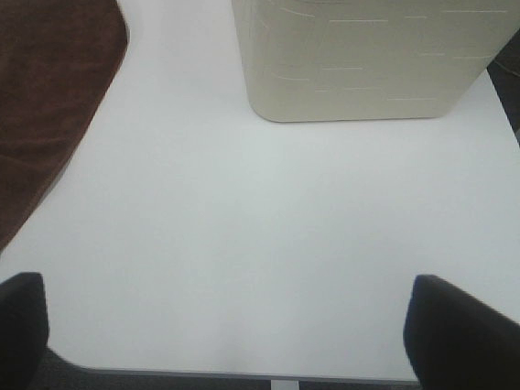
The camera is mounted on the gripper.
the beige bin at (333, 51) forward offset from fingertips along the gripper's axis (cm): 28
the beige bin L/R of the jaws: right
Up or down in image to aim the jaws at the beige bin: up
